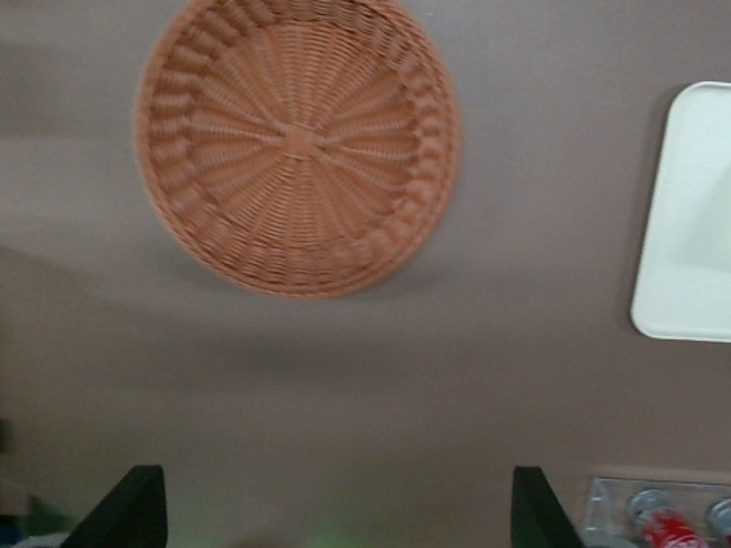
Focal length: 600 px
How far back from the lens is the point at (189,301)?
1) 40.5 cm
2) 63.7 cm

2) 63.7 cm

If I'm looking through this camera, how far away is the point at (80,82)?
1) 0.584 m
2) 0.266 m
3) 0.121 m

1) 0.584 m

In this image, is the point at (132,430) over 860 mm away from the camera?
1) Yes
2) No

2) No

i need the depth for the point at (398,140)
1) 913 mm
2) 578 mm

2) 578 mm

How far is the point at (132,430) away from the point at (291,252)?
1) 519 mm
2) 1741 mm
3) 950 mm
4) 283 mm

4) 283 mm

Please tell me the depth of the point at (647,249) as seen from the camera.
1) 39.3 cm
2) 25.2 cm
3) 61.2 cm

3) 61.2 cm

